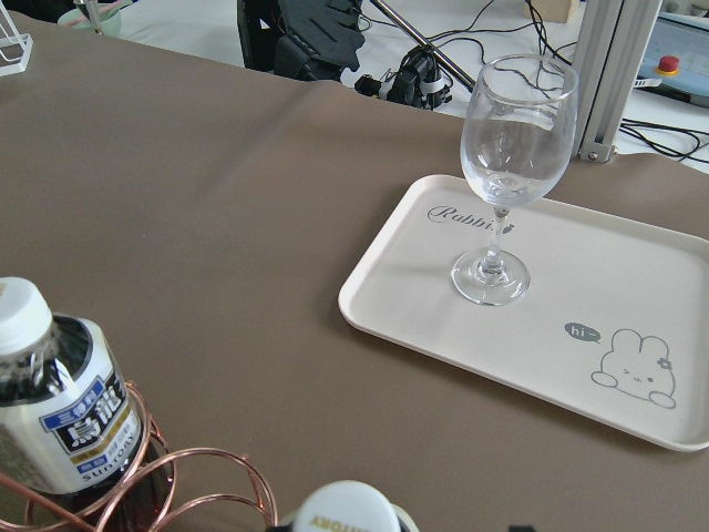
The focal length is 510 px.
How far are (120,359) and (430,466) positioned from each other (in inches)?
10.84

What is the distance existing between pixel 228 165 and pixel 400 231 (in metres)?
0.240

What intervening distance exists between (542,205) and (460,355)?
0.204 m

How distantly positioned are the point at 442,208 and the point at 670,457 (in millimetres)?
298

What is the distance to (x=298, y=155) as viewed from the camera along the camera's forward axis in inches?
24.75

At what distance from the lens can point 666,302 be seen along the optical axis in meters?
0.442

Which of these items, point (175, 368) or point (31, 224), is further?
point (31, 224)

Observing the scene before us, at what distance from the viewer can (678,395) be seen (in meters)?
0.383

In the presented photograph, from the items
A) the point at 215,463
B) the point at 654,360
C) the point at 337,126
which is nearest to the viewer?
the point at 215,463

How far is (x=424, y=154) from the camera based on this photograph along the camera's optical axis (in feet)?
2.011

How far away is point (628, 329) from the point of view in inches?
16.74

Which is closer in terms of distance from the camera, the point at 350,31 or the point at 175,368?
the point at 175,368

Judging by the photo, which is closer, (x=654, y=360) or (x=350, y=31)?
(x=654, y=360)

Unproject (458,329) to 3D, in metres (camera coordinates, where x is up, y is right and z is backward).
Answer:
(-0.056, 0.087, -0.437)

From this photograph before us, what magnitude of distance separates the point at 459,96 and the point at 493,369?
61.4 cm

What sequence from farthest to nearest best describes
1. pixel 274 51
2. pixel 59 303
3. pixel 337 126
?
1. pixel 274 51
2. pixel 337 126
3. pixel 59 303

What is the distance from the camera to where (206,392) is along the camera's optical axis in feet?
1.360

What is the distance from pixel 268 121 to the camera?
687 millimetres

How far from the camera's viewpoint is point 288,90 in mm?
739

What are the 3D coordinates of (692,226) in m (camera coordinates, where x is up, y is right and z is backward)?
(0.037, 0.330, -0.501)

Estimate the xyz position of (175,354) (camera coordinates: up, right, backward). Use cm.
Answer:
(-7.7, -15.6, -44.2)

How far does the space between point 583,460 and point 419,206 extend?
0.290 metres

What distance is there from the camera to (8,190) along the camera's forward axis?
622 mm
